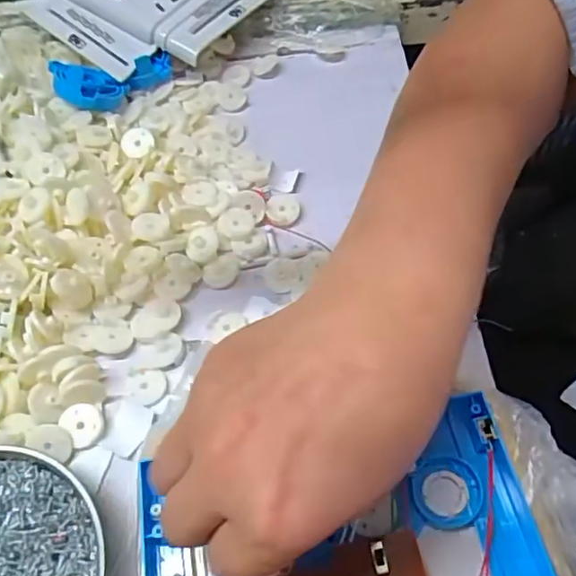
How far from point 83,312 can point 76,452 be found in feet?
0.280

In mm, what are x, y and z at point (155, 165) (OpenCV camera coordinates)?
(-92, -85, 404)

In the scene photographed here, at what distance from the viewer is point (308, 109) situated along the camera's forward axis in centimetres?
47.0

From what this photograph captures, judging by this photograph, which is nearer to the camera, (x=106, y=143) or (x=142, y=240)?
(x=142, y=240)

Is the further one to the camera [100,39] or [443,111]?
[100,39]

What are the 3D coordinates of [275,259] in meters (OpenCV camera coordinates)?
(-0.007, -0.018, 0.365)

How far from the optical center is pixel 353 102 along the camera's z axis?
0.469 m

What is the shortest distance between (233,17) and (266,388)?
381 millimetres

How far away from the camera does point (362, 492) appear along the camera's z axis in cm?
17.9

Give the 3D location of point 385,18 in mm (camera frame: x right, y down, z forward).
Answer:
(85, -236, 501)

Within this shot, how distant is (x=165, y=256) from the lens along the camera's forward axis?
0.367m

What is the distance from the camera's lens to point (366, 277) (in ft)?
0.669

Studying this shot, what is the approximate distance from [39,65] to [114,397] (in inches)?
11.69

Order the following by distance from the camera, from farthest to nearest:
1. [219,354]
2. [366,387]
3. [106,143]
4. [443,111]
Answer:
[106,143]
[443,111]
[219,354]
[366,387]

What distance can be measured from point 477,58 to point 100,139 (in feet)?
0.860

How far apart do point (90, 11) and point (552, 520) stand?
18.78 inches

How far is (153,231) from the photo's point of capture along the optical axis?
14.57 inches

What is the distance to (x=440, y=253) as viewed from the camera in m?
0.202

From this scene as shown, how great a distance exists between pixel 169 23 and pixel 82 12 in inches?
2.94

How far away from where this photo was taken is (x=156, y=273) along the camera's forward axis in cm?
36.0

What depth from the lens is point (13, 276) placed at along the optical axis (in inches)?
13.36

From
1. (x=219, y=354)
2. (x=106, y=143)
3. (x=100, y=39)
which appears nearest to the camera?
(x=219, y=354)

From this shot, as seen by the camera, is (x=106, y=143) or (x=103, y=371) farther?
(x=106, y=143)
